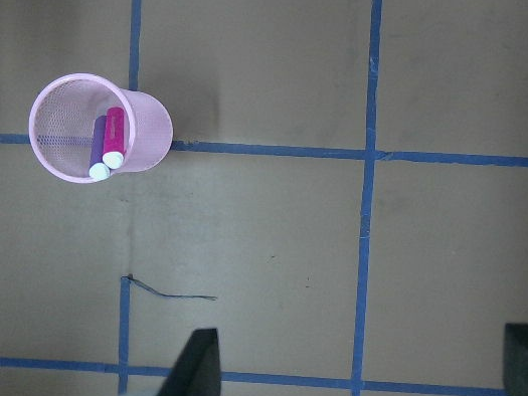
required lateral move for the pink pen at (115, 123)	Left.
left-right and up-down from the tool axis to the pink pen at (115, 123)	Left 192 millimetres; up 74 millimetres.
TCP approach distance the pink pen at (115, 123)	248 millimetres.
